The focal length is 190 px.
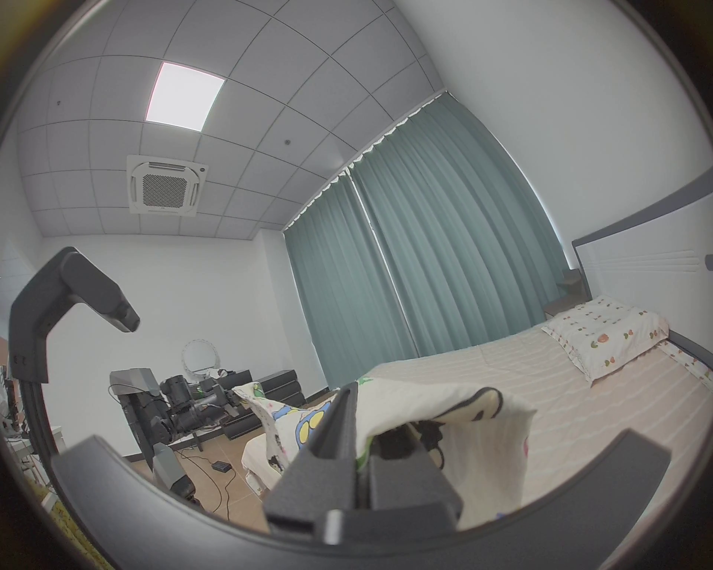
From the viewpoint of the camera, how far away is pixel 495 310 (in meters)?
1.471

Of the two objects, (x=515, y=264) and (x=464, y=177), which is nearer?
(x=515, y=264)

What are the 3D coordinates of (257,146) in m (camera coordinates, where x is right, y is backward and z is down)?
(-1.050, -1.616, -1.471)

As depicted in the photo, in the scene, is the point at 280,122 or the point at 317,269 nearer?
the point at 280,122

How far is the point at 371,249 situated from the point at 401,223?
1.532 feet

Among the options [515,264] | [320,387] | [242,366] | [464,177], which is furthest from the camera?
[320,387]

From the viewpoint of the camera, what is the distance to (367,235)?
7.387 ft

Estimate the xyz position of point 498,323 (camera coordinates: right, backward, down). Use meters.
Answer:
(1.265, -1.451, 0.342)

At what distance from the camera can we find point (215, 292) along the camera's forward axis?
8.148 feet

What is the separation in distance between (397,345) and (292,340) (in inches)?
62.17

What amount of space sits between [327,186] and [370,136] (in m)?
0.953

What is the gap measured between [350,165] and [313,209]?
0.873m

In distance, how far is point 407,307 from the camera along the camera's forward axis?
78.50 inches

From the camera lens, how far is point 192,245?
2407 millimetres

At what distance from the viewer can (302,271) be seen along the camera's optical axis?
9.981 feet

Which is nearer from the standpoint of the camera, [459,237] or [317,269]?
[459,237]

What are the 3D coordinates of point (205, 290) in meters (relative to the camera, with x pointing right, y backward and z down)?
(-2.215, -2.367, 0.081)

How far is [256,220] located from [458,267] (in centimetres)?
294.8

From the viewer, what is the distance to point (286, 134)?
1.619 meters

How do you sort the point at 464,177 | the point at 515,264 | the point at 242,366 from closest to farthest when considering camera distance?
1. the point at 515,264
2. the point at 464,177
3. the point at 242,366

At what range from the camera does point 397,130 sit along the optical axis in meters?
1.895

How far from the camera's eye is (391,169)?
199.5 centimetres

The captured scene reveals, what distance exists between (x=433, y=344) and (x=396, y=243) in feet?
3.701
